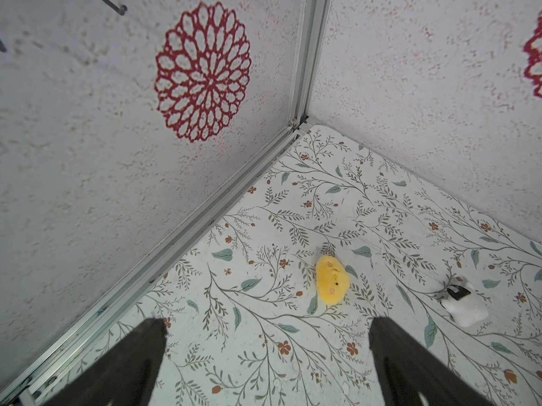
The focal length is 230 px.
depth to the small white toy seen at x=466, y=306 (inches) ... 12.1
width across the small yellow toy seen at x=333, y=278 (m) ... 0.048
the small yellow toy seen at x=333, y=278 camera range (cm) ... 31.8
